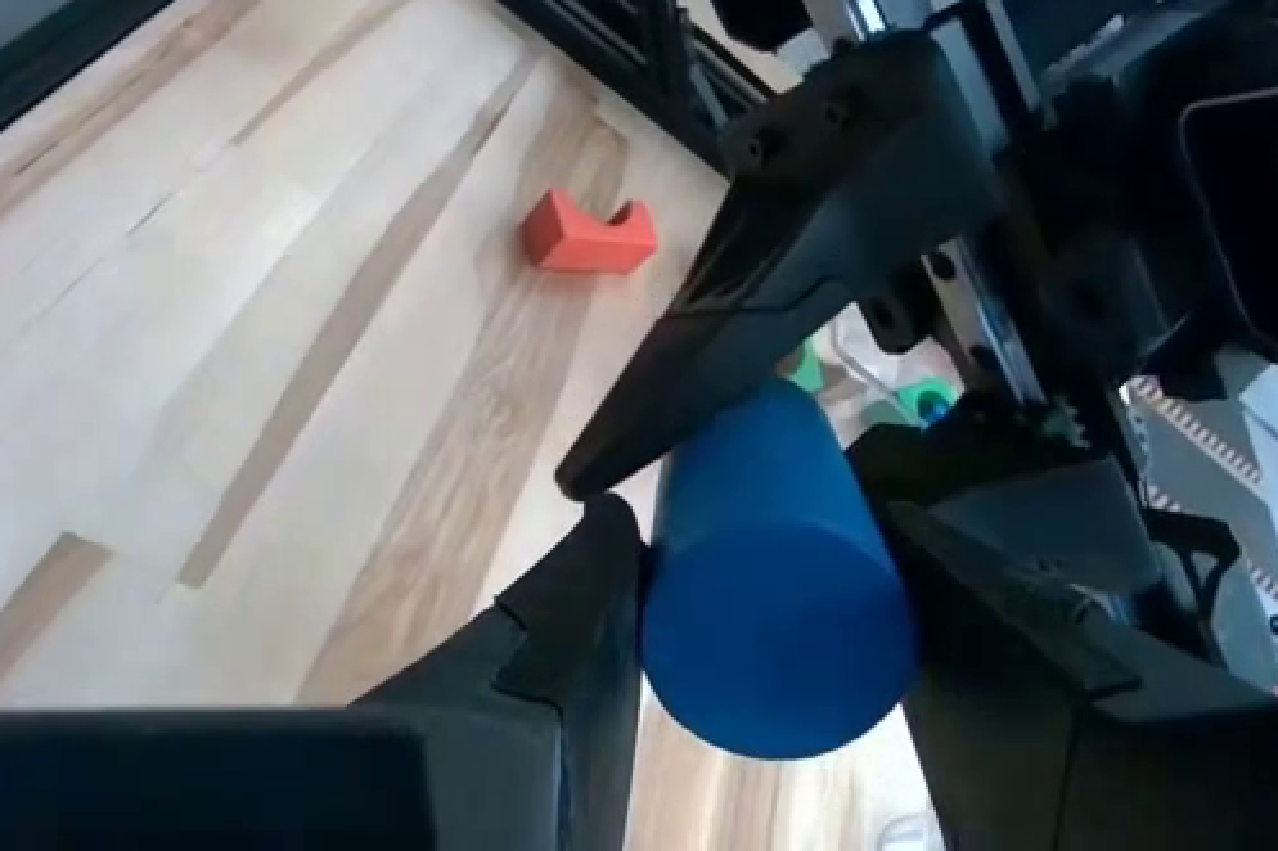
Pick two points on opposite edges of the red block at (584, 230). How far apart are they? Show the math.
Real span: about 6.7 cm
Edges: (523, 230), (651, 230)
Span in pixels = 651 - 523 = 128 px
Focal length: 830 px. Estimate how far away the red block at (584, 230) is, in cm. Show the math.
Distance = focal length * real span / span in pixels = 830 * 6.7 / 128 = 43.4 cm
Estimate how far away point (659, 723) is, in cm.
35.3
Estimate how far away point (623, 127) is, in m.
0.515
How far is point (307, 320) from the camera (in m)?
0.336
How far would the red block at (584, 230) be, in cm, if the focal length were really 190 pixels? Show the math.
Distance = focal length * real span / span in pixels = 190 * 6.7 / 128 = 9.9 cm
